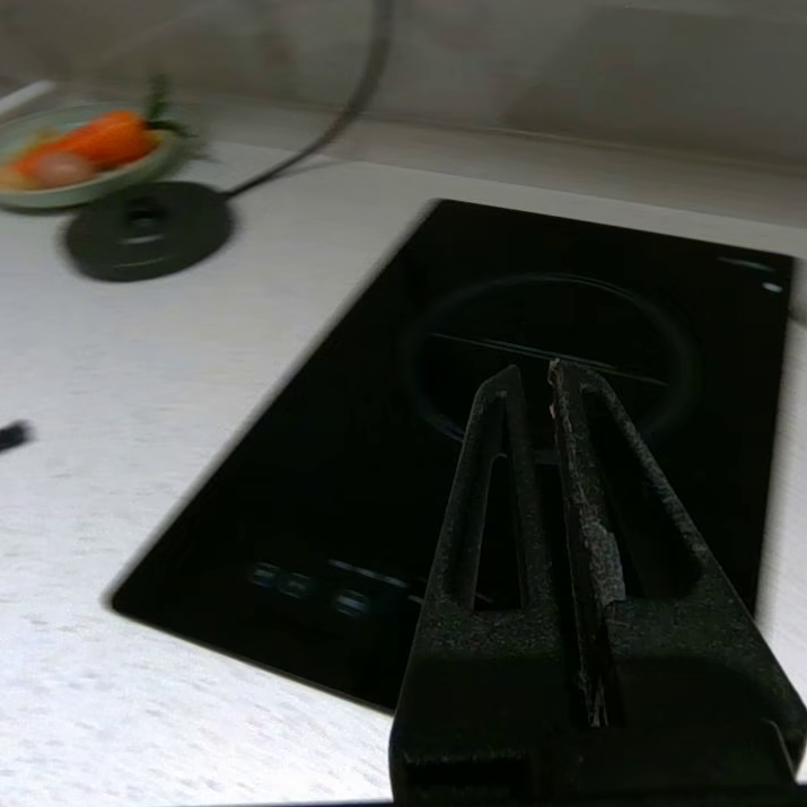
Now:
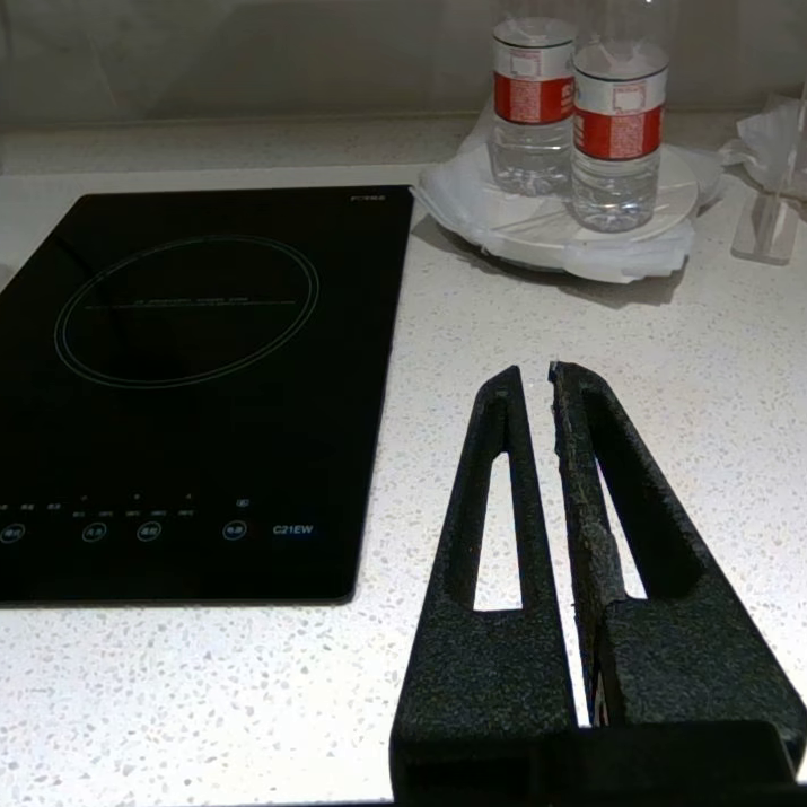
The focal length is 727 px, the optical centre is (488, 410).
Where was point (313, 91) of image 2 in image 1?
[703, 128]
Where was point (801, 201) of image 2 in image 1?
out of view
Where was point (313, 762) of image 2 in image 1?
out of view
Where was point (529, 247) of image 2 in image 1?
out of view
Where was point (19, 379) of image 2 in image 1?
[364, 405]
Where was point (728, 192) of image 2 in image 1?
out of view
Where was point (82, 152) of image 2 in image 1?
[442, 152]
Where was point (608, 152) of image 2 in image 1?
out of view
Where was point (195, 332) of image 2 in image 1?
[547, 393]
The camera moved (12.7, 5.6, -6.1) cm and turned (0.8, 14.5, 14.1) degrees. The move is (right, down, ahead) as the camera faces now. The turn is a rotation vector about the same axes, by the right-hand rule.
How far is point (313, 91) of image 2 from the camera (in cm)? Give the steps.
Match in image 1: (703, 128)
Lens distortion: small
Corrected for the turn = (703, 128) rotated by (-0.8, -14.5, -14.1) degrees = (444, 127)
Disparity in x = 444 - 313 = 131 px
Pixels from centre = 444 - 488 = -44 px
Depth = (focal length * move right - pixels from centre * move ahead) / disparity = (727 * 12.7 - (-44) * (-6.1)) / 131 = (9232.9 - 268.4) / 131 = 8964.5 / 131 = 68.4 cm
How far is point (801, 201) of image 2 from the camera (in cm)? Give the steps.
Match in image 1: out of view, so can't triangulate
Estimated depth ~ 61.8 cm
